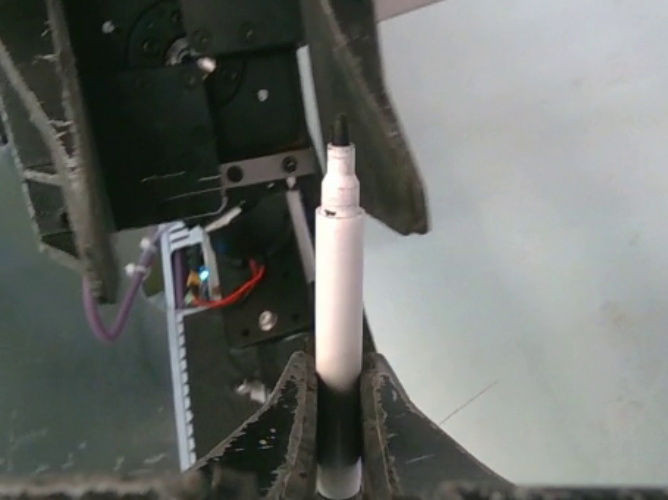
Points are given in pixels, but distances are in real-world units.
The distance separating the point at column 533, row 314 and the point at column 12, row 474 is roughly 400 mm.
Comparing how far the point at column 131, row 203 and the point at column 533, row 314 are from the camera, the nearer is the point at column 131, row 203.
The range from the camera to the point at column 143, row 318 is 519 mm.
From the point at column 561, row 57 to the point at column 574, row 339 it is 285 mm.
